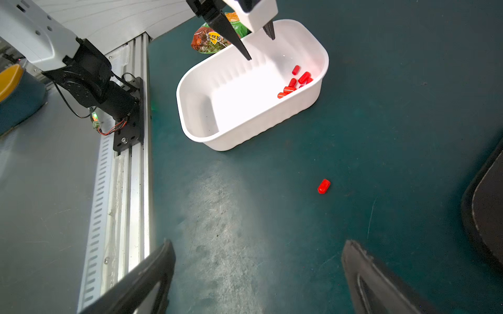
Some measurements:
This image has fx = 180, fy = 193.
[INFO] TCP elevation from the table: 16.6 cm
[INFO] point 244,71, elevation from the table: 2.1 cm
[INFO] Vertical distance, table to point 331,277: 0.0 cm
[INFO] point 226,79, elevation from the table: 2.2 cm
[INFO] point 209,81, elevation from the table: 3.6 cm
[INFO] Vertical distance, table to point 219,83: 2.3 cm
